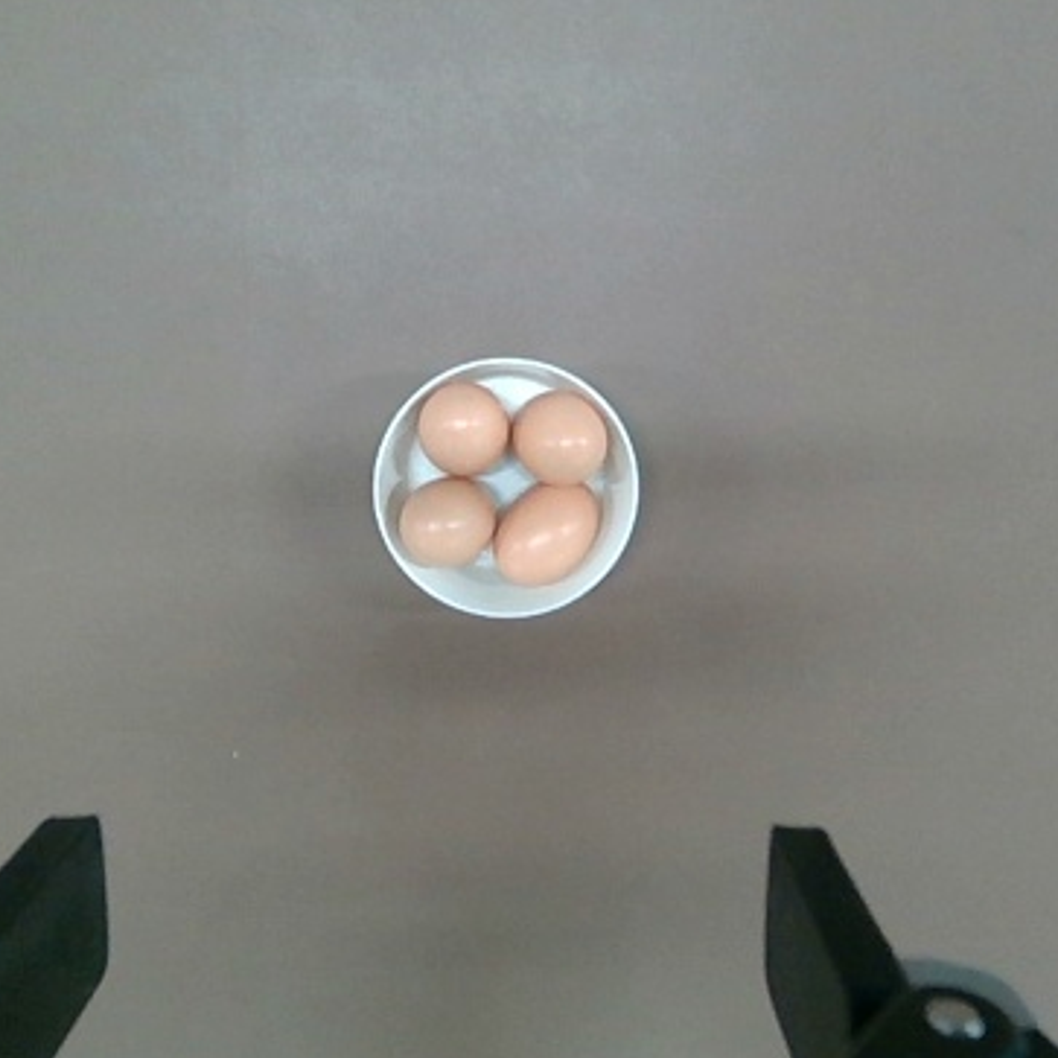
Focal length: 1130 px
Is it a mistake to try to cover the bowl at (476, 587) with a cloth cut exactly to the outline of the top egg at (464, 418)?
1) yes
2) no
1) yes
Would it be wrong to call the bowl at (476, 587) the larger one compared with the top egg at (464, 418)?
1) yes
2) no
2) no
